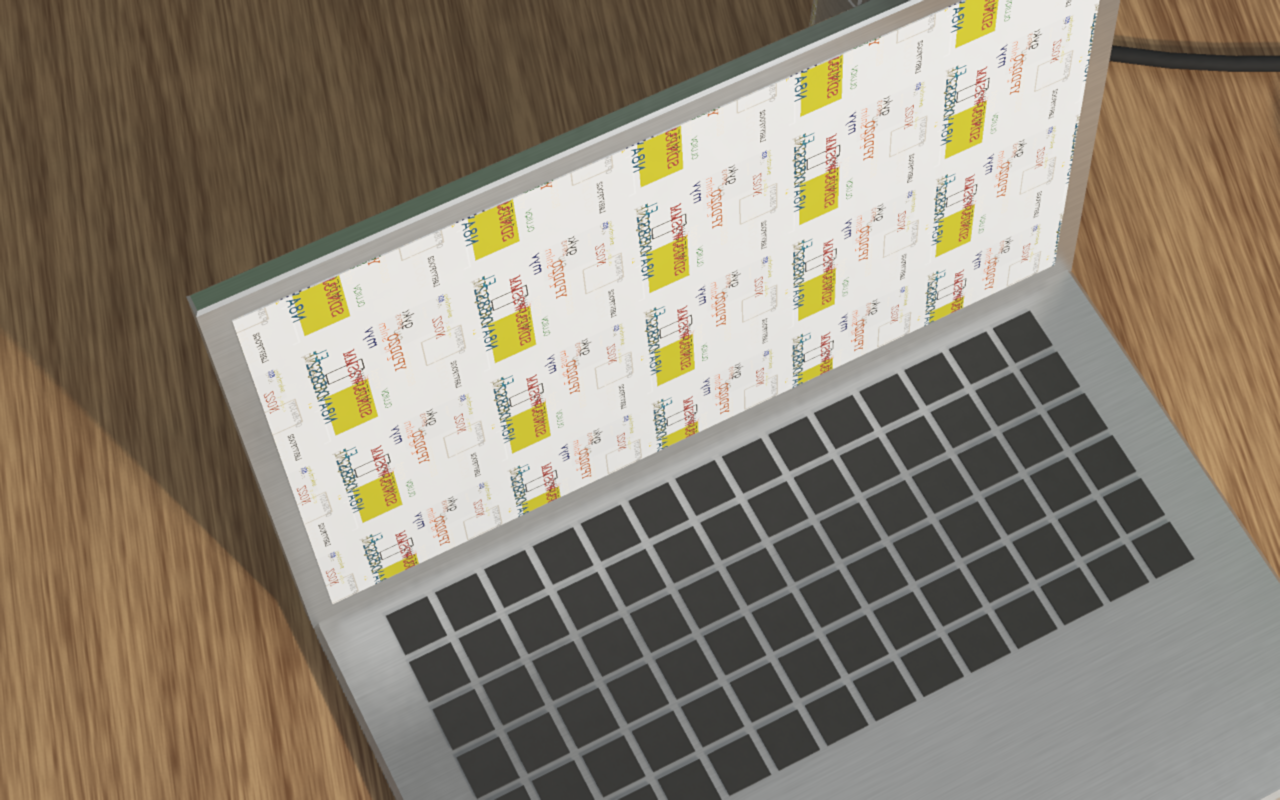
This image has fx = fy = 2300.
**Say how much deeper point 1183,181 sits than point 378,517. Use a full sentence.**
Point 1183,181 is farther from the camera than point 378,517 by 13.0 centimetres.

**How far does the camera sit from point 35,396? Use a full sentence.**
In this image, the depth of point 35,396 is roughly 84.8 centimetres.

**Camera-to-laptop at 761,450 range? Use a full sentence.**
In camera coordinates, the laptop at 761,450 has a depth of 82.9 centimetres.

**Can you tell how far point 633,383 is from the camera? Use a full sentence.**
The distance from the camera to point 633,383 comes out to 77.7 centimetres.

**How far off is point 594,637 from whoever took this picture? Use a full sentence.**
The depth at point 594,637 is 79.8 centimetres.

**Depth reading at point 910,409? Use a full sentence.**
The distance between the lens and point 910,409 is 83.7 centimetres.

